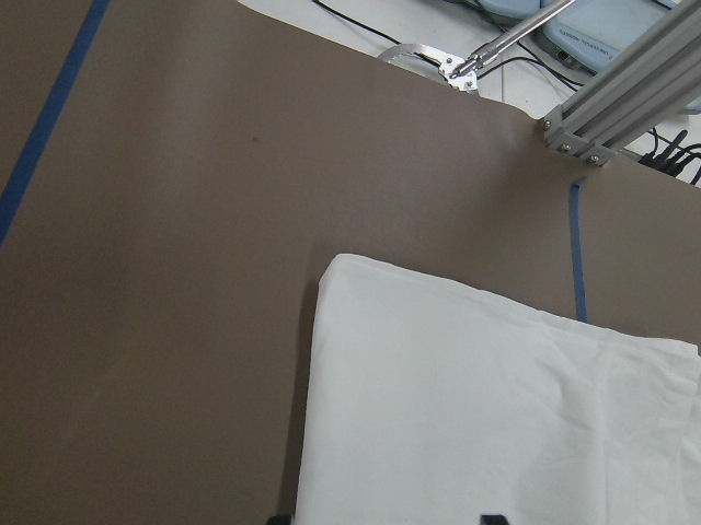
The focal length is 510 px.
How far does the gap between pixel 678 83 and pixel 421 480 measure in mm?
337

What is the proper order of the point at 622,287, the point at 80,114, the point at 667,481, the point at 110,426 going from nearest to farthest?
the point at 110,426
the point at 80,114
the point at 667,481
the point at 622,287

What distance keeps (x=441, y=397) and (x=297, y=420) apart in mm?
97

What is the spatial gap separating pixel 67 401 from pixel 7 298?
63 millimetres

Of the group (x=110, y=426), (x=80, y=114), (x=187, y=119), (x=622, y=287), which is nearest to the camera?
(x=110, y=426)

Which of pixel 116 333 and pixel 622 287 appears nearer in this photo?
pixel 116 333

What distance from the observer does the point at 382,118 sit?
401mm

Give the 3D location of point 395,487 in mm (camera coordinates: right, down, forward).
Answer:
(26, 130, 297)

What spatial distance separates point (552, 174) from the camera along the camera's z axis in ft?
1.475

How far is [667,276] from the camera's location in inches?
18.00

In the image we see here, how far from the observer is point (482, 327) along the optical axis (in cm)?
36.2

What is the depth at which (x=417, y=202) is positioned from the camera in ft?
1.255

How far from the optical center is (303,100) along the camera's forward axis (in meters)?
0.379

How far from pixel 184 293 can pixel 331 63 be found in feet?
0.726

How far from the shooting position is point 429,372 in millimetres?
333

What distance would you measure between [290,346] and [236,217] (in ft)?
0.293

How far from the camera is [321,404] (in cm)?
29.9

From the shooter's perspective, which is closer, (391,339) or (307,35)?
(391,339)

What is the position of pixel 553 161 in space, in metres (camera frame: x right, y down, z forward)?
(0.182, -0.094, 0.457)

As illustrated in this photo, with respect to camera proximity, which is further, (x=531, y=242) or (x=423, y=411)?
(x=531, y=242)

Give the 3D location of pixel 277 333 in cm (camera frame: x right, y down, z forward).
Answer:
(-4.4, 4.1, 30.6)

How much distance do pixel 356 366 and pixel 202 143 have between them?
0.176m

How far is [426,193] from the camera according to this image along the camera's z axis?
0.389m
